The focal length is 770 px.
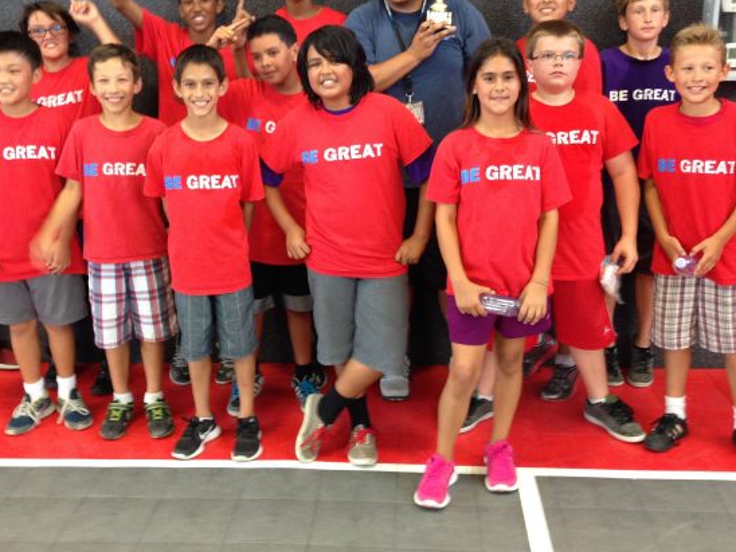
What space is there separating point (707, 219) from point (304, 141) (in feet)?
4.38

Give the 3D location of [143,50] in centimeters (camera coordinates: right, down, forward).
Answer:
(-92, -92, 307)

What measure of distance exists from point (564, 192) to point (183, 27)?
1.77 metres

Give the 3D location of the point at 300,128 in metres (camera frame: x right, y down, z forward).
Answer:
(-0.22, -0.47, 2.42)

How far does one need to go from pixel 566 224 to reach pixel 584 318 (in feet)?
1.09

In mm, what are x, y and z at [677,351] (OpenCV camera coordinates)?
(1064, 256, 2708)

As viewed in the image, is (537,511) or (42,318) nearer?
(537,511)

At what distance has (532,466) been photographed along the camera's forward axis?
8.45 ft

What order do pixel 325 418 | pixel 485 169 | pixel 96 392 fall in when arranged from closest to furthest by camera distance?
pixel 485 169
pixel 325 418
pixel 96 392

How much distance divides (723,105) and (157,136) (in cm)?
188

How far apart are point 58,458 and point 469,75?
187 centimetres

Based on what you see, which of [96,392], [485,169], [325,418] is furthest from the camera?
[96,392]

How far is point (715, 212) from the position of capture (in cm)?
252

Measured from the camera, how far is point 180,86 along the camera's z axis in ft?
8.02

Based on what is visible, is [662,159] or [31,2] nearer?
[662,159]

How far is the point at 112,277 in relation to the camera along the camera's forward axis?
2.70 meters

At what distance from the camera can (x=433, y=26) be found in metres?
2.49

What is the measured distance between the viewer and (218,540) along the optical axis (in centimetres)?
218

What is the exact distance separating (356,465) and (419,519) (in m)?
0.35

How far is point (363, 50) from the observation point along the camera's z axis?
237 cm

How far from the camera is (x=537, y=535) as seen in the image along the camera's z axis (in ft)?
7.22

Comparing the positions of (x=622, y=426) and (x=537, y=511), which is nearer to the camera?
(x=537, y=511)

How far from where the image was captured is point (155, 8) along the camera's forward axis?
3.19 m
